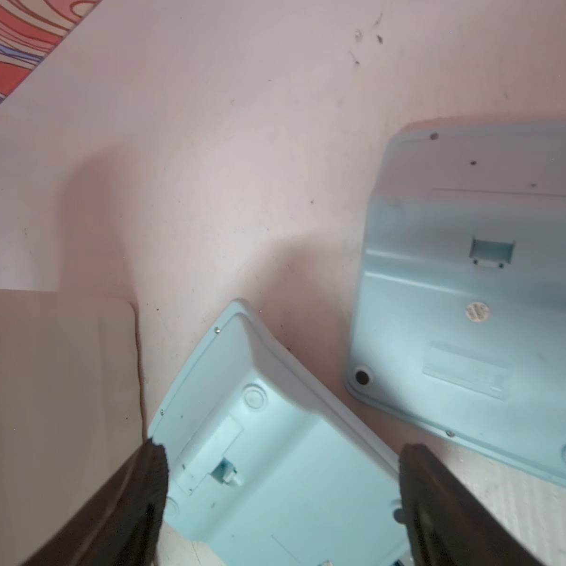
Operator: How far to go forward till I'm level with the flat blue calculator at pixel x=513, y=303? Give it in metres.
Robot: Still 0.056 m.
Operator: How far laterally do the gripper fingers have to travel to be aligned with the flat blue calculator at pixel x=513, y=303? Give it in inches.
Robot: 3.7 in to the right to line up with the flat blue calculator at pixel x=513, y=303.
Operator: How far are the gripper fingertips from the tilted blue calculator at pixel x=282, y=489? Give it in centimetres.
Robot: approx 8.4 cm
